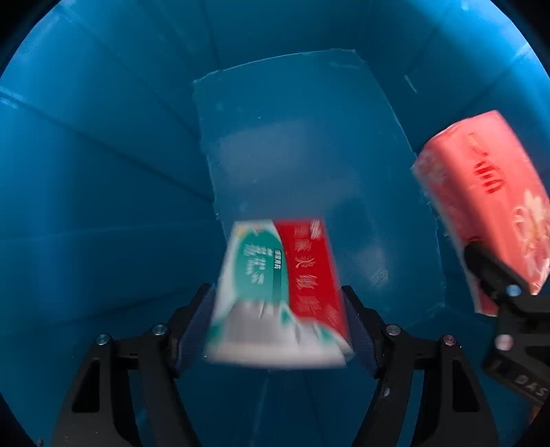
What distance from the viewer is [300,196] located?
0.228 metres

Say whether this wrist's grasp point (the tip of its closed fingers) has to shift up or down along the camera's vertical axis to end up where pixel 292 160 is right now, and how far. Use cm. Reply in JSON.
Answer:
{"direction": "up", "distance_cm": 11.4}

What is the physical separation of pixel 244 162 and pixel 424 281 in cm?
27.2

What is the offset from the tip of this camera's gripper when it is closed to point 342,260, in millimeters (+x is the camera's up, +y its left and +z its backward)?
(2, -74, -93)

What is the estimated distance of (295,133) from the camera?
230 mm

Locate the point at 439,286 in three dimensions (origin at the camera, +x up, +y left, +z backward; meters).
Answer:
(-0.075, -0.224, -0.217)

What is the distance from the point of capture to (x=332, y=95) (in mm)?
228

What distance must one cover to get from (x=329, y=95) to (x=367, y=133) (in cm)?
7.2

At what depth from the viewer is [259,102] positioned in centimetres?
23.3

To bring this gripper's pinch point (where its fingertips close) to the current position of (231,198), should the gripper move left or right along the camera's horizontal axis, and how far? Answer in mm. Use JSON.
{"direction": "left", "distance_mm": 49}

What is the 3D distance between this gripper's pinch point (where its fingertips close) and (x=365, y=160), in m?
0.186

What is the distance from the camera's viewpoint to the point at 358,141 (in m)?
0.226

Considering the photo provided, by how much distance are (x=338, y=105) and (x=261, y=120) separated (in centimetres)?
10.3

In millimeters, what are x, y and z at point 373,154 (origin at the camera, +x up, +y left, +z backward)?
(94, -119, -225)

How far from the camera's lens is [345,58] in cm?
22.7

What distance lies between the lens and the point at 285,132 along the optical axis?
23.0 cm

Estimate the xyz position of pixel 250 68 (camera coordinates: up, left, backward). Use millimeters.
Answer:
(235, 36, -236)

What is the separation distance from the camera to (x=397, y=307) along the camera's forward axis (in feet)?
0.716

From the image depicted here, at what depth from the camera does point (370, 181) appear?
0.737ft

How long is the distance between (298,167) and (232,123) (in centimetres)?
10.1

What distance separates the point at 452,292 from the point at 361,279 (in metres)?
0.144

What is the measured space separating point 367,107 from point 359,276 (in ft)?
0.715
